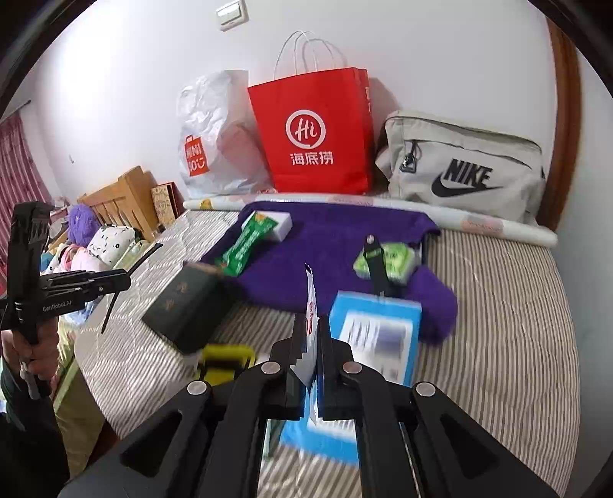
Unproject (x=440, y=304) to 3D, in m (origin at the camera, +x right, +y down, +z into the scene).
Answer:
(0.137, 0.047, 0.223)

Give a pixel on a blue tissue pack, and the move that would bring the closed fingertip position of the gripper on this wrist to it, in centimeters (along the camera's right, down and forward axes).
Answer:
[376,333], offset (5.6, 2.8, 6.8)

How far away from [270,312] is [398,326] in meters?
0.174

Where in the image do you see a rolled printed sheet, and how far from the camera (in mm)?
(479, 222), 327 mm

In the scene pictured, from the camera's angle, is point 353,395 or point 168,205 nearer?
point 353,395

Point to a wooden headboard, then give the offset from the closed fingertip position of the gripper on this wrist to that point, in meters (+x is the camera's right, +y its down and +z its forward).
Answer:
(123, 199), offset (-0.959, -0.345, 0.759)

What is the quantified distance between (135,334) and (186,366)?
0.142 meters

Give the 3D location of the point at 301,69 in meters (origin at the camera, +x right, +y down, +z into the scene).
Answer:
(-0.024, -0.443, 0.417)

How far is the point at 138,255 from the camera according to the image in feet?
3.044

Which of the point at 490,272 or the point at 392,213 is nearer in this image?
the point at 490,272

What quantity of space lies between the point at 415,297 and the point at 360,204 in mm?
210

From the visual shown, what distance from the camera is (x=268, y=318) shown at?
0.990 feet

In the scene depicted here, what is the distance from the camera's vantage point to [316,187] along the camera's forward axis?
0.501 m

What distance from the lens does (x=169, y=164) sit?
0.752 metres

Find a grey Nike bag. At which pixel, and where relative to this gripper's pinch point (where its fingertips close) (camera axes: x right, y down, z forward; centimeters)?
[460,169], offset (25.3, -19.3, 19.5)

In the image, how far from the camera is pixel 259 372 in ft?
0.229

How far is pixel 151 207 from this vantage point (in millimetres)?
871

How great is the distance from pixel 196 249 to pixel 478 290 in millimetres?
512

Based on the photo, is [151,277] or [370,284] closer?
[370,284]

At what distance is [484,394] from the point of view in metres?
0.172

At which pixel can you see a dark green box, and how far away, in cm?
(188, 307), 25.4 cm

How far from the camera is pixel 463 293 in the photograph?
0.898ft

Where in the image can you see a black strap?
(378, 271)
